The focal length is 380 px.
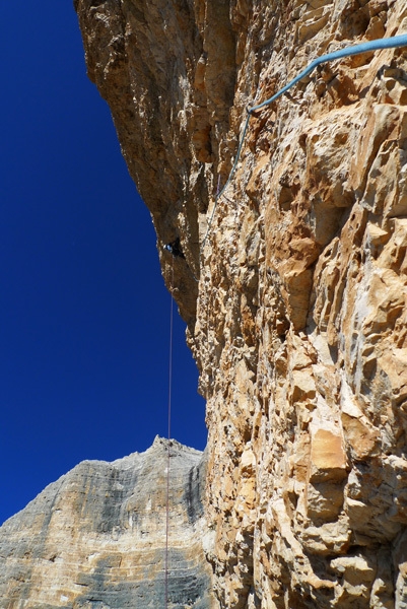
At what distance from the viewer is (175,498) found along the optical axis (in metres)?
24.9

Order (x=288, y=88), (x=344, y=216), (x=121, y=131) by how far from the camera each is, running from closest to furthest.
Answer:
(x=344, y=216) → (x=288, y=88) → (x=121, y=131)

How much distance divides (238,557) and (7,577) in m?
23.1

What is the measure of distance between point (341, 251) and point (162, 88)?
35.8 ft

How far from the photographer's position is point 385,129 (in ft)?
11.0

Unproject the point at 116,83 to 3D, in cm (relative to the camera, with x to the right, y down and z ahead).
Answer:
(-342, -865, 1484)

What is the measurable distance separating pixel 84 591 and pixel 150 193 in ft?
74.5

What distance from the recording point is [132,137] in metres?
16.0

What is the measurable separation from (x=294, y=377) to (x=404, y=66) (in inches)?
139

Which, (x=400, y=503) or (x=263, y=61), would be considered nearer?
(x=400, y=503)

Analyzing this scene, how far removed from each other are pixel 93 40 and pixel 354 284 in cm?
1565

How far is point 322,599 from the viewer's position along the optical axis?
4.57 meters

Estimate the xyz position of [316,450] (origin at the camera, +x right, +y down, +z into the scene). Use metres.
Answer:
(1.27, 1.65, 4.29)

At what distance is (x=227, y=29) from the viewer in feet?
27.7

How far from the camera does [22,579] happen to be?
23375 millimetres

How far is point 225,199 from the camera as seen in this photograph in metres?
9.69

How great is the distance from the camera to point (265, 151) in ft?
23.3

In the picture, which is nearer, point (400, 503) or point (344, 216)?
point (400, 503)

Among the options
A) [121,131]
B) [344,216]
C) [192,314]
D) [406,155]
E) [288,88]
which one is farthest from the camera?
[192,314]

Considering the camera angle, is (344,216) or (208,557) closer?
(344,216)

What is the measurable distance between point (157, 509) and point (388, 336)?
85.7 ft

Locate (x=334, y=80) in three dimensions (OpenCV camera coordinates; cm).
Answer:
(161, -275, 466)

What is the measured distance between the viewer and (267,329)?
6.57 metres
